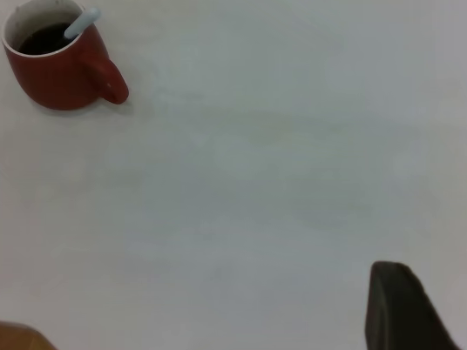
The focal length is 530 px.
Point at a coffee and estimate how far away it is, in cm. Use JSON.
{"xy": [47, 40], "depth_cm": 56.0}
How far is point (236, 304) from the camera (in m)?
0.48
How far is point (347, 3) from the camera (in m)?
0.66
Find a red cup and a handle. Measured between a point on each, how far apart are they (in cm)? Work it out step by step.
Red cup: at (66, 78), depth ≈ 53.0 cm
Handle: at (111, 85), depth ≈ 54.7 cm
Gap across the image ≈ 4.0 cm
Depth gap = 54.7 − 53.0 = 1.7 cm
Total distance = √(gap across the image² + depth gap²) = √(4.0² + 1.7²) = 4.3 cm
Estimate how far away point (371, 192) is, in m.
0.54
